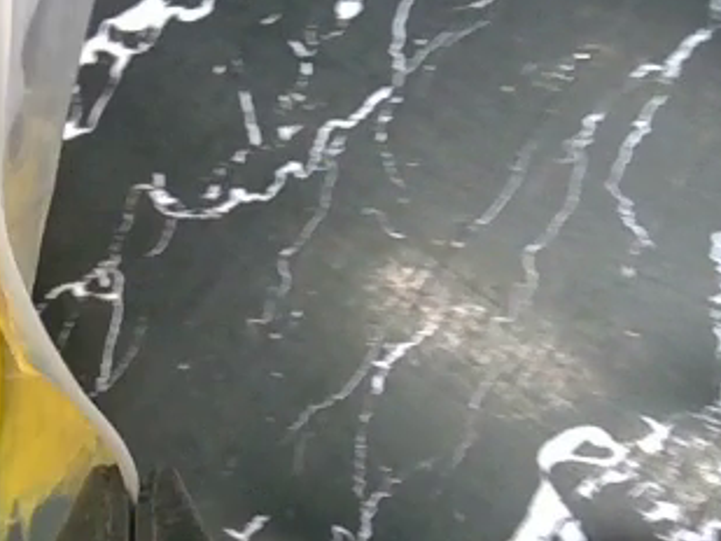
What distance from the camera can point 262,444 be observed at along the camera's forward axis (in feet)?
0.991

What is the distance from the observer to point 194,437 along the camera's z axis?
302 mm

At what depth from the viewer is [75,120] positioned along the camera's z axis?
0.317 metres

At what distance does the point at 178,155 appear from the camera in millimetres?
315

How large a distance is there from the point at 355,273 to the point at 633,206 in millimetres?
80

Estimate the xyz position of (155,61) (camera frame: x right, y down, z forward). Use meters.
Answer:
(-0.065, -0.066, 0.319)

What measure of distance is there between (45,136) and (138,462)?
0.355 feet

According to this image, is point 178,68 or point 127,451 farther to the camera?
point 178,68

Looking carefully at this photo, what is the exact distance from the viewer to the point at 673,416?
304 millimetres

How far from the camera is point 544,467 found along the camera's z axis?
0.302 metres

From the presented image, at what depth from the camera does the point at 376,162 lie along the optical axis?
0.315 metres

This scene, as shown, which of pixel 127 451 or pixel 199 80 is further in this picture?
pixel 199 80

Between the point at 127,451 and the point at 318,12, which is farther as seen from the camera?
the point at 318,12

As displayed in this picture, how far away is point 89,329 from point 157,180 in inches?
2.02

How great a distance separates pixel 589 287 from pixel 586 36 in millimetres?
74

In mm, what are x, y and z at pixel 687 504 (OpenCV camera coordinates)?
(89, 66, 300)

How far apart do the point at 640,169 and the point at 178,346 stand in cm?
14.3

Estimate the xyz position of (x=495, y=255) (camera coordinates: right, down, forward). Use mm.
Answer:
(37, -4, 311)

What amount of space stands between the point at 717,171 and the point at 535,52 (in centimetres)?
6.1

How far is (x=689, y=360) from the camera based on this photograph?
0.307m

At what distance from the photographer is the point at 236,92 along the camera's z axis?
12.52 inches
